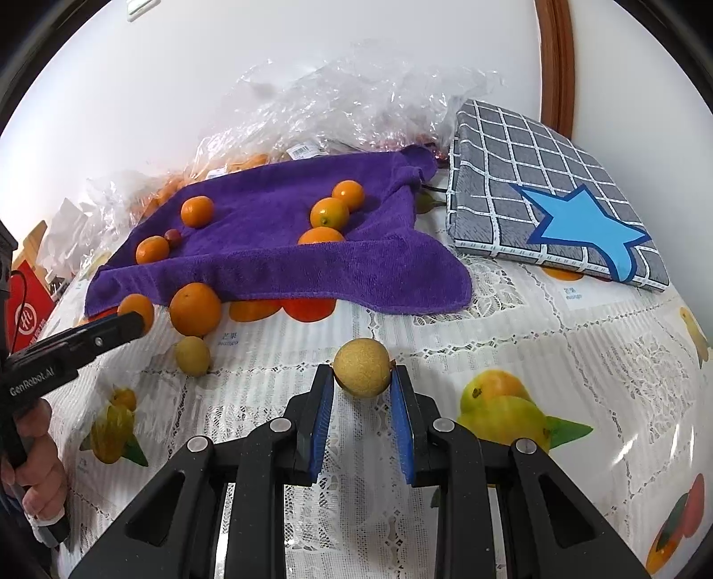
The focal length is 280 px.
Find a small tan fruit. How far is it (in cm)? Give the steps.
Location: (362, 368)
Endpoints: (348, 341), (378, 395)
Span in the image = √((378 - 348)² + (395 - 341)²) = 62 px
Physical span ≈ 2.7 cm
Depth = focal length × physical span / span in the image = 280 × 2.7 / 62 = 12.2 cm
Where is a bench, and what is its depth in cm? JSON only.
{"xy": [513, 312], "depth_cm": 15.8}
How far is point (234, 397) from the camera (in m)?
0.139
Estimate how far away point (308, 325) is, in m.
0.173
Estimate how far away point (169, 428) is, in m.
0.125
